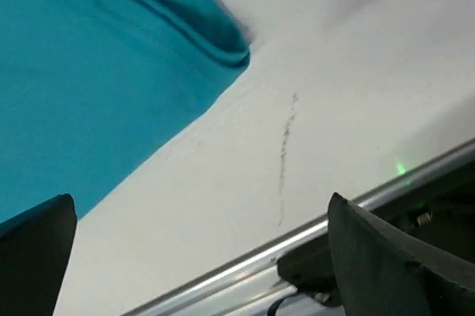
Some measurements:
How far is the teal soft-cloth t-shirt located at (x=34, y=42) laterally from where the fingertips are? Roughly is fine. Say it as you would aloud. Answer: Seven centimetres to the left.
How far away does the teal soft-cloth t-shirt sit from the point where this was shot? Roughly is fine. Say it as you would aloud. Answer: Nineteen centimetres.
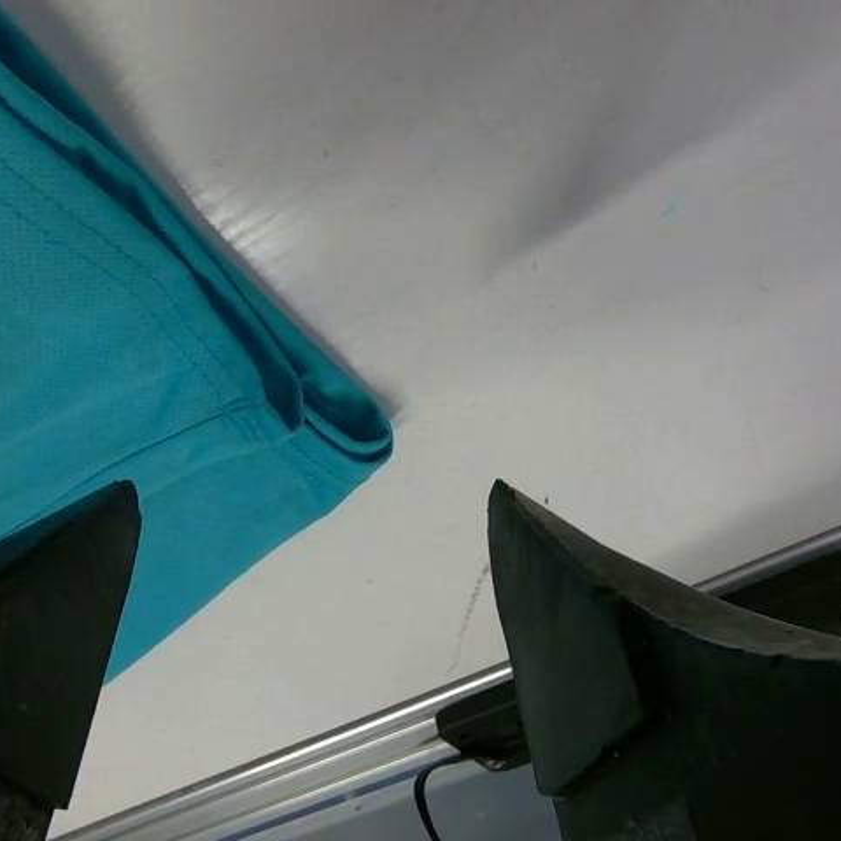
How far is the teal soft-cloth t-shirt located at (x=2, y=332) laterally from where the fingertips are? Roughly is fine. Say it as you would aloud. Answer: Eight centimetres to the left.
How far away does the teal soft-cloth t-shirt sit from the point where this was shot? Roughly is fine. Say it as you would aloud. Answer: Seventeen centimetres.
